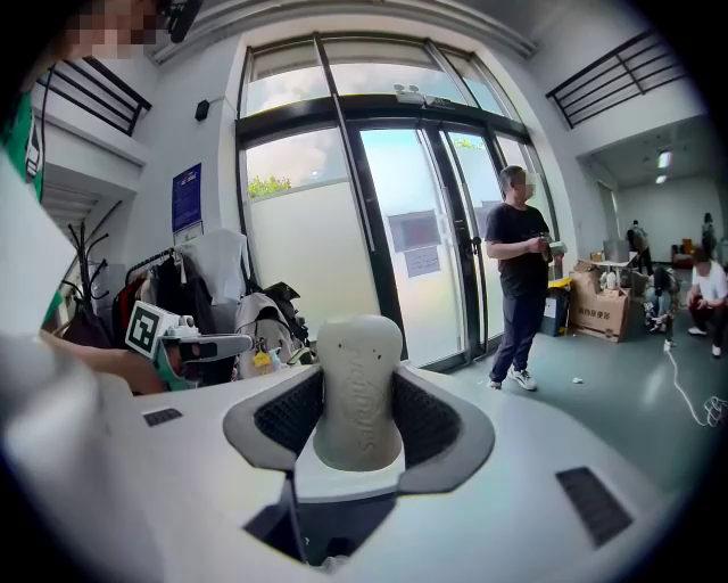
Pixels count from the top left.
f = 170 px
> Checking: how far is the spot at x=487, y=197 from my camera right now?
1.39 metres.
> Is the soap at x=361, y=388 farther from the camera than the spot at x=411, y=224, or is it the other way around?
The spot at x=411, y=224, by depth.
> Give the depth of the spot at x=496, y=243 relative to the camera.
It's roughly 0.90 metres from the lens.
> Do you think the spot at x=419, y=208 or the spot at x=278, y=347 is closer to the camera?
The spot at x=278, y=347 is the nearer one.
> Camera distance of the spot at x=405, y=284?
1.38 metres, roughly.
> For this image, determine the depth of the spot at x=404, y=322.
About 1.41 metres from the camera.
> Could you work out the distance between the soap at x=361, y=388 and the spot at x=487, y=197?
Straight line: 2.04 metres.
